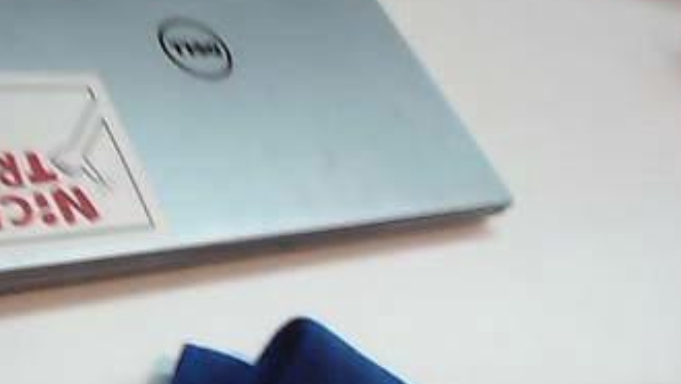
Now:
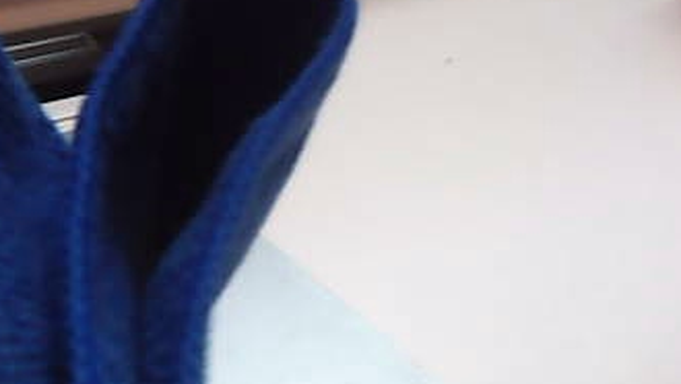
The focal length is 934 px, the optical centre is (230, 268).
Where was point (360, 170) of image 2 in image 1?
[459, 42]
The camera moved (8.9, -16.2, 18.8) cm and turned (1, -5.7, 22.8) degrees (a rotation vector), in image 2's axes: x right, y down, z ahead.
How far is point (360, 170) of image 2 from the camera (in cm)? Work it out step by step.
Same point in image 1: (459, 42)
Lens distortion: small
Without the rotation = (459, 42) rotated by (-1, 5.7, -22.8) degrees = (451, -37)
Shift in y = -37 − 170 = -207 px
Pixels from centre = -37 − 268 = -305 px
Depth = (focal length × move down − pixels from centre × move ahead) ÷ shift = (934 × (-16.2) − (-305) × 18.8) ÷ (-207) = (-15130.8 − (-5734)) ÷ (-207) = -9396.8 ÷ (-207) = 45.4 cm
